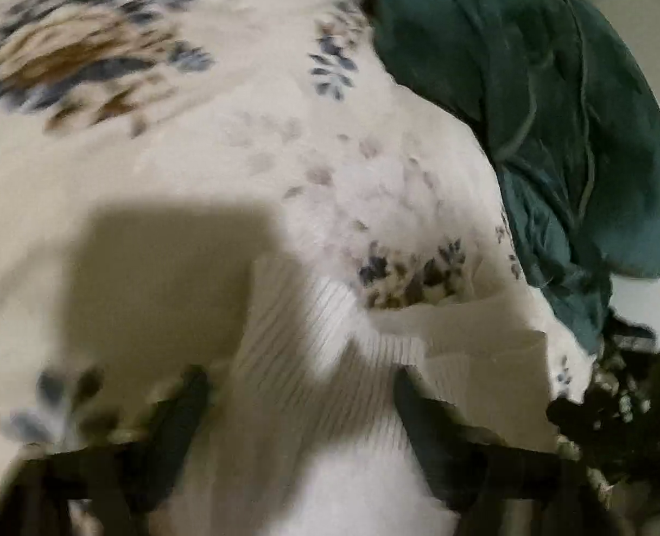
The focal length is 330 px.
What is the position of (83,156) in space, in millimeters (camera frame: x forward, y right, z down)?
(133, -128, -61)

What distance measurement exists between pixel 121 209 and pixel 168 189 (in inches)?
1.10

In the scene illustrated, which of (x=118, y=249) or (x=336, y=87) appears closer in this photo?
(x=118, y=249)

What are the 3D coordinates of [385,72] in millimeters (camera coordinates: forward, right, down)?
(304, 62, -205)

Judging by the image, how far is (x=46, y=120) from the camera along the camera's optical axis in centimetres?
12.1

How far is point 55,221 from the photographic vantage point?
0.119m

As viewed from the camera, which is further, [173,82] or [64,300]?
[173,82]

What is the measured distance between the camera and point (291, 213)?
19.8 cm

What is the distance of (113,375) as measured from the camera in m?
0.118

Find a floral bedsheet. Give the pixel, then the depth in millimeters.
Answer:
(133, 155), 150 millimeters

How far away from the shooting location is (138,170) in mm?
150

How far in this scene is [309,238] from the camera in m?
0.200

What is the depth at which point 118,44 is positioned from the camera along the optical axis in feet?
0.506

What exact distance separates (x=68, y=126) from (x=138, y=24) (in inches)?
4.23

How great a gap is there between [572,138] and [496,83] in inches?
9.16

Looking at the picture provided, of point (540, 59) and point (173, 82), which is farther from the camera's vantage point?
point (540, 59)

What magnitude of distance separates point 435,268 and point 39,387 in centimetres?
26.9

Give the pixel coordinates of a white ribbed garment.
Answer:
[323, 400]

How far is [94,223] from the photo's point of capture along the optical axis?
131 millimetres
